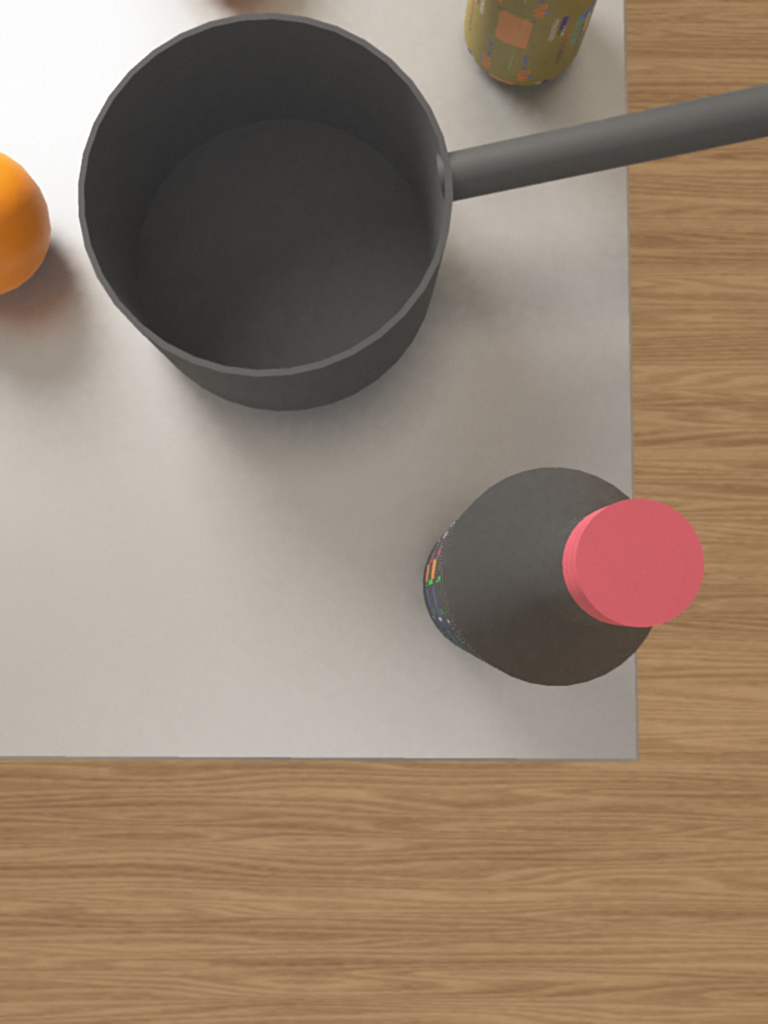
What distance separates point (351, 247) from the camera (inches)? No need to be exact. 22 inches
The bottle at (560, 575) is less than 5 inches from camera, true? nope
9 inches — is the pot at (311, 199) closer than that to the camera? nope
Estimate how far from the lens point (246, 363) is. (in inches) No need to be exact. 21 inches
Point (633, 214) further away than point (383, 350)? yep
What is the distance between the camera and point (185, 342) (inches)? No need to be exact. 21 inches
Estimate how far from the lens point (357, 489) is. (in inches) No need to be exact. 21 inches
